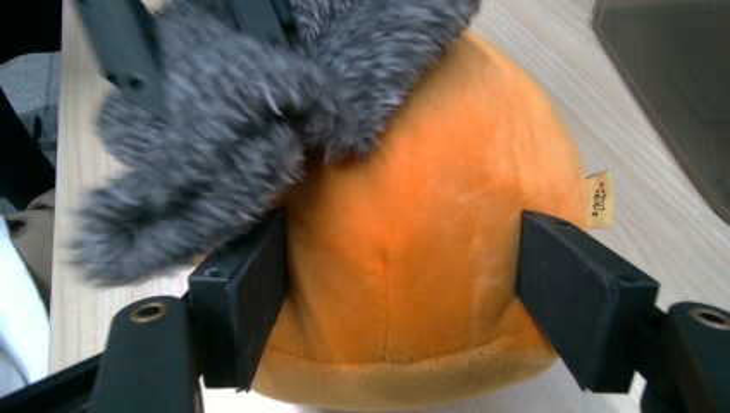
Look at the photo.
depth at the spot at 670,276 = 16.4 cm.
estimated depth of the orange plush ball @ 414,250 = 8.7 cm.
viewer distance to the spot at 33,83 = 128.3 cm.
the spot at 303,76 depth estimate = 8.5 cm.
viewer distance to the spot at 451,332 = 8.9 cm.
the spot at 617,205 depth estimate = 18.5 cm.
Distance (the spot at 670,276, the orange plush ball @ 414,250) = 14.8 cm.
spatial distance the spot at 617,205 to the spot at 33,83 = 173.1 cm.
